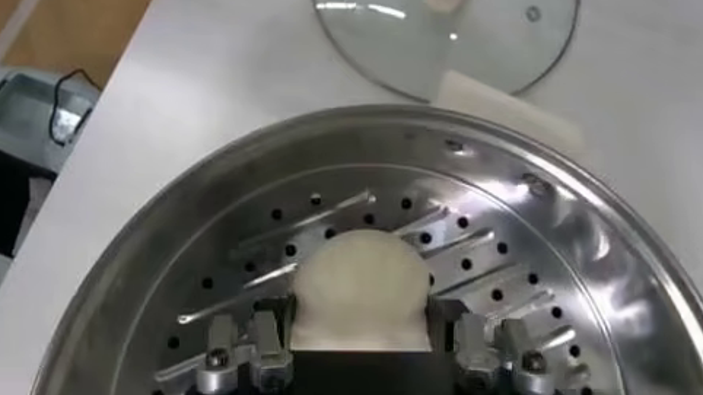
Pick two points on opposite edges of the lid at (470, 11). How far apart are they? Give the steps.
Real size ≈ 26.8 cm
Edge pixels: (317, 11), (576, 11)
Size in the image = 576 - 317 = 259 px
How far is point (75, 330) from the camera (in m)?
0.195
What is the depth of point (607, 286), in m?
0.251
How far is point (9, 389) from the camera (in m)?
0.382
